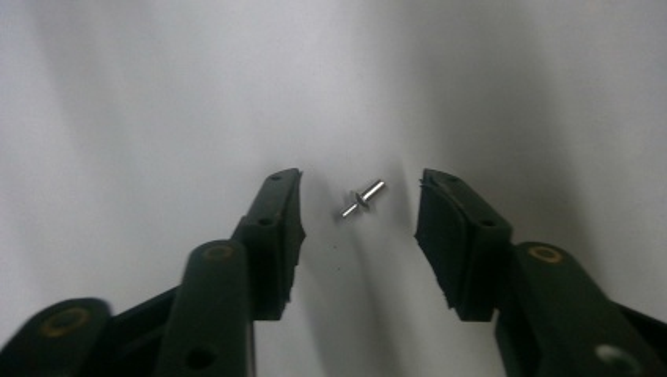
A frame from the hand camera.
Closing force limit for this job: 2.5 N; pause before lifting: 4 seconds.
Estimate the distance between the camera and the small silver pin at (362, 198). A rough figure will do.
116 mm

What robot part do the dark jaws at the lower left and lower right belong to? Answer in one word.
Gripper

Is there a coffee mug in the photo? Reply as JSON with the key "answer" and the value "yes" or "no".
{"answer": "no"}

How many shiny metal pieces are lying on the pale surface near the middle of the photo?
Just one

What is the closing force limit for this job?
The closing force limit is 2.5 N.

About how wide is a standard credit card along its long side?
About 8.6 centimetres

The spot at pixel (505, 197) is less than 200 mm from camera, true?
Yes

